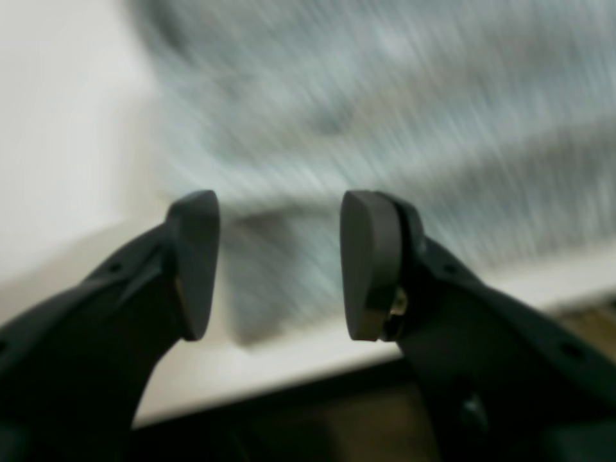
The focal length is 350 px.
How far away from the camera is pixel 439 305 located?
0.258 ft

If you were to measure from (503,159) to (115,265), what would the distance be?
141 millimetres

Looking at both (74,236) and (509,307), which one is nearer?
(509,307)

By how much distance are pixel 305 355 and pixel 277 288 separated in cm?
3.7

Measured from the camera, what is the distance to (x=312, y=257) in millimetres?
155

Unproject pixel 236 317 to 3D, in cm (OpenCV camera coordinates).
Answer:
(-3.4, 4.1, 16.5)

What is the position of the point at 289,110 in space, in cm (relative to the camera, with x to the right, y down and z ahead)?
(-0.8, -4.8, 14.0)

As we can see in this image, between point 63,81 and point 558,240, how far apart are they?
21.9 centimetres

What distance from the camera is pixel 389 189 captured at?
14.5 cm

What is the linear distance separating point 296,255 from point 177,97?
3.27 inches

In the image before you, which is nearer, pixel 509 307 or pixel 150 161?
pixel 509 307

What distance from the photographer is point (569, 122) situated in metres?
0.14

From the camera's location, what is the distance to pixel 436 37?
0.13m

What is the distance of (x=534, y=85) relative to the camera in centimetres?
13.4

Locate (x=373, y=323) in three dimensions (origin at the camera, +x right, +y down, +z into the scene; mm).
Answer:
(16, 24, 90)

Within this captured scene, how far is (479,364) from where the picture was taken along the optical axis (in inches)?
2.73

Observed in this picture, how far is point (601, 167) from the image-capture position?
141 mm

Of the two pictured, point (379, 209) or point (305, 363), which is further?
point (305, 363)

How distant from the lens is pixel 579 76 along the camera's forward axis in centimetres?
13.3

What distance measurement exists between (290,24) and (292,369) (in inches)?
5.97

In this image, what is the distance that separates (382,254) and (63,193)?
0.15 metres
